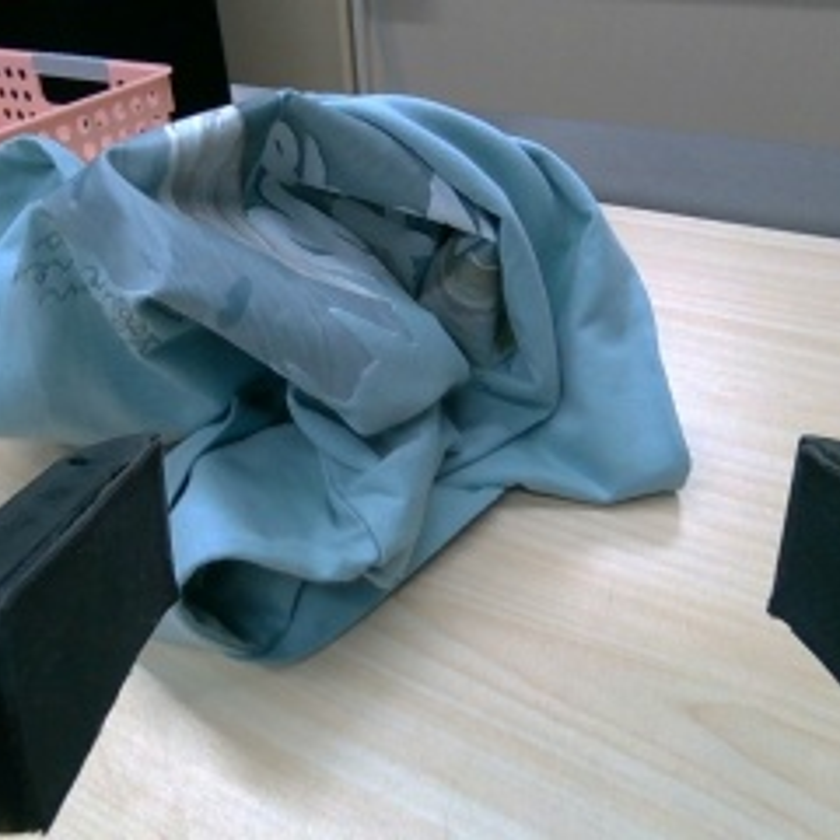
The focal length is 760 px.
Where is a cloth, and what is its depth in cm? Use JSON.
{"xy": [330, 316], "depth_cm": 21.9}
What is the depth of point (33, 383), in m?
0.238
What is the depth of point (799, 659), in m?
0.231
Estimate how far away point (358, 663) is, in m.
0.237
